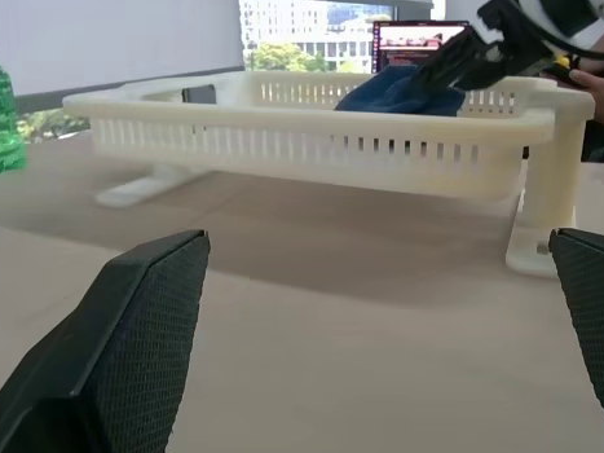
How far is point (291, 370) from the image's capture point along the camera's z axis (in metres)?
0.22

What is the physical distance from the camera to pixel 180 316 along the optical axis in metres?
0.09

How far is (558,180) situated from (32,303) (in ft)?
1.04

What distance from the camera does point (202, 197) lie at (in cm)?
43.2

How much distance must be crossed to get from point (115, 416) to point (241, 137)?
0.26 m

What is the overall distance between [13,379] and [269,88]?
512mm

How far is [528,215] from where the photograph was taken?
13.14 inches

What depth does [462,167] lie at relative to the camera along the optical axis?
26.2cm

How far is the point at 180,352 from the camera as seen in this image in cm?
8.7

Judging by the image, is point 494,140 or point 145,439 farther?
point 494,140

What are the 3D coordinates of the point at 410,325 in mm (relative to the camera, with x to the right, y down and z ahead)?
(54, 49, 250)

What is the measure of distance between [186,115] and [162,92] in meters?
0.20

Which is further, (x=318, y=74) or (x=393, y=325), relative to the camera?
(x=318, y=74)

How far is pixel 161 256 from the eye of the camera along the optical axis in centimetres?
8.3

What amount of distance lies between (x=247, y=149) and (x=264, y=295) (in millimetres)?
90

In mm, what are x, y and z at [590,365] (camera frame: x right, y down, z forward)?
(51, 25, 87)

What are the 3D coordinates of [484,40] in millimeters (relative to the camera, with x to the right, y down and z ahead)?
(127, -129, 342)

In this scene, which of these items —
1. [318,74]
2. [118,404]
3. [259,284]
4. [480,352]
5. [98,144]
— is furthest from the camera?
[318,74]

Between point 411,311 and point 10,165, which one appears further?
point 10,165

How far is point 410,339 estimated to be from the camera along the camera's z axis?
0.24m

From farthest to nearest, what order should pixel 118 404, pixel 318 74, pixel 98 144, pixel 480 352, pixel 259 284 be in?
pixel 318 74, pixel 98 144, pixel 259 284, pixel 480 352, pixel 118 404

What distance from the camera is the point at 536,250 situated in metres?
0.31

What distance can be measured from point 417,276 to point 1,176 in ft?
1.47
